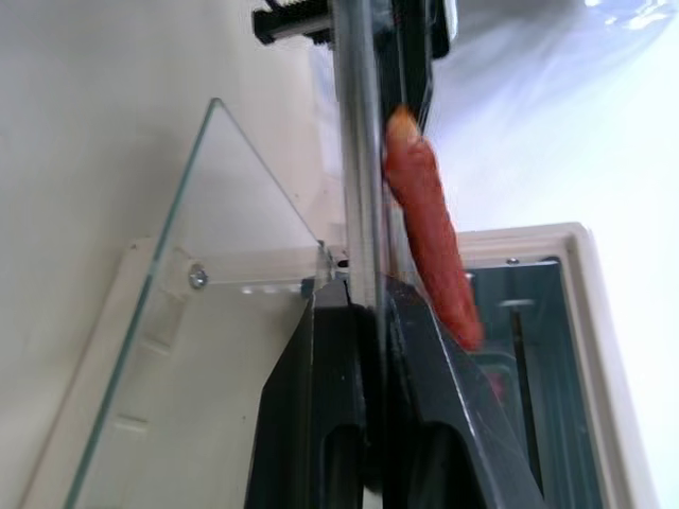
1. Is pixel 403,161 or is pixel 596,386 the farther one from the camera? Tell me briefly.
The farther one is pixel 596,386.
2. Distance, pixel 596,386 to pixel 17,325? No need to be exact. Tell me briefly.
Just about 24cm.
3. Depth of pixel 75,373 from the viewer? No need to be exact. Tell me briefly.
16cm, roughly.
4. For this image, determine the depth of pixel 17,325. No need to be exact. Tell me briefly.
About 14cm.
5. How far apart, point to point, are pixel 299,122 and pixel 353,303? No need to be exact. Tell me briefly.
Around 37cm, point to point.
